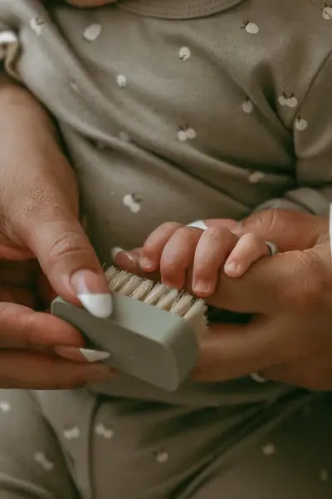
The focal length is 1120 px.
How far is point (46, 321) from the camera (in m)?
0.433
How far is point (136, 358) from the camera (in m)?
0.410
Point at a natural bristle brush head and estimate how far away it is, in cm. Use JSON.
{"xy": [144, 328], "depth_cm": 39.7}
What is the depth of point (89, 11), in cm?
52.0
